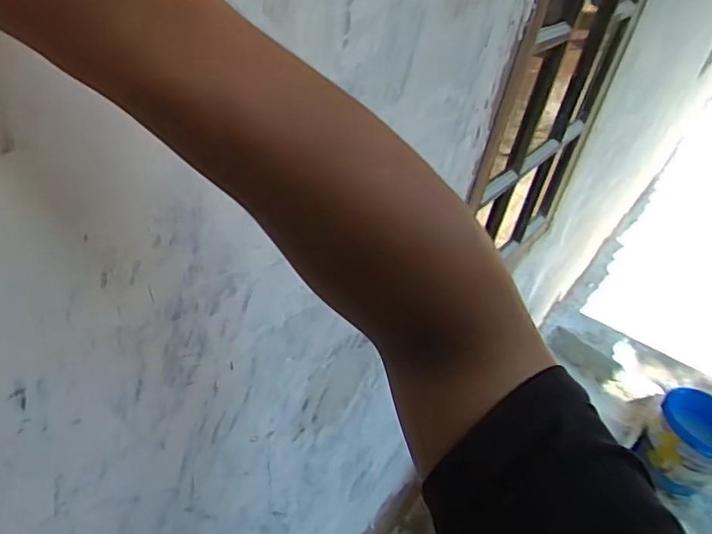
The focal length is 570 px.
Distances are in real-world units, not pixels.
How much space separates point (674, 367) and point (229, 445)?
1518 millimetres

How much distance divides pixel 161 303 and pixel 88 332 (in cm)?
5.1

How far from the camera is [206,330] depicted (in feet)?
1.335

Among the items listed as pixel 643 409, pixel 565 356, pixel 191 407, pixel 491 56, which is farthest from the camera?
pixel 565 356

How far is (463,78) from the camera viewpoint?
57.8 cm

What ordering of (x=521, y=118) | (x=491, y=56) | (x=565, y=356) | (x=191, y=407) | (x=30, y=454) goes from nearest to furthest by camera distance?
(x=30, y=454) < (x=191, y=407) < (x=491, y=56) < (x=521, y=118) < (x=565, y=356)

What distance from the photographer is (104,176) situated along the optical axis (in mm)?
267

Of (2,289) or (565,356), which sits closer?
(2,289)

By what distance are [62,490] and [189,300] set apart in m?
0.146

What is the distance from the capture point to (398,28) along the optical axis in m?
0.432

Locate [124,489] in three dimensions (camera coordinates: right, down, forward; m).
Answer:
(-0.172, 0.166, 0.415)

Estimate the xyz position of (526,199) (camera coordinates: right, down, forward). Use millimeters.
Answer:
(345, -137, 1187)

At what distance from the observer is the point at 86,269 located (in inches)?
11.30

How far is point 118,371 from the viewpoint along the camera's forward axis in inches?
13.63

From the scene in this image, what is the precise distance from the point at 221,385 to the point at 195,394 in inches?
1.20

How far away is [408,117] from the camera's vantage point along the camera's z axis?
1.653 ft

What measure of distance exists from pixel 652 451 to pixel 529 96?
87.0 cm

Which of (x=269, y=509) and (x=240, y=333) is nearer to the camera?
(x=240, y=333)

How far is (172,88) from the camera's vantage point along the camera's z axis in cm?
18.0

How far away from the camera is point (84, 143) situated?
25.0 centimetres

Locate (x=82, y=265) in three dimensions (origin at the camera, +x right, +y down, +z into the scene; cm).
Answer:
(-14.0, -0.1, 28.4)

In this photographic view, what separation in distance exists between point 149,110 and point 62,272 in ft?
0.431

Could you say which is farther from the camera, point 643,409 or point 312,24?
point 643,409
